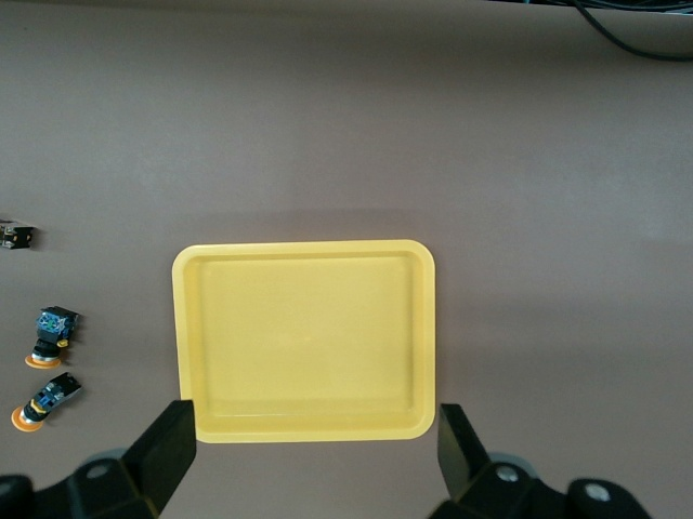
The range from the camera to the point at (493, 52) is 0.528 m.
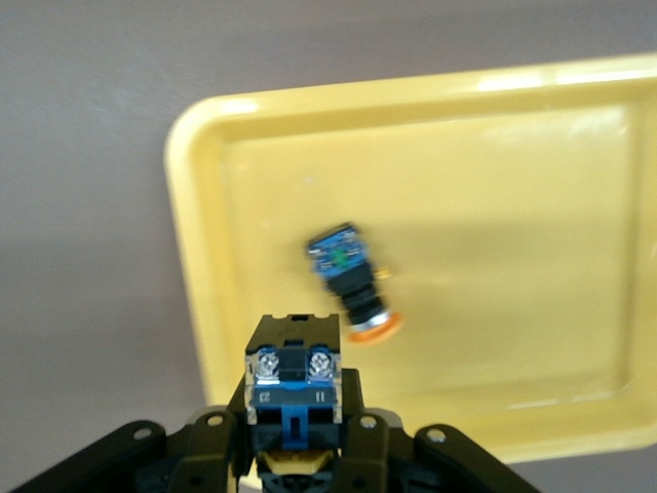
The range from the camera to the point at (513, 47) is 0.253 m.
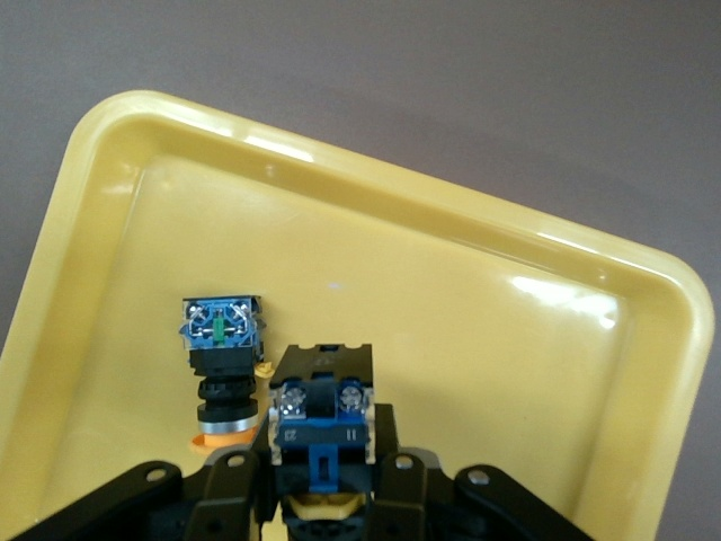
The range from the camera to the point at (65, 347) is 0.222 m.
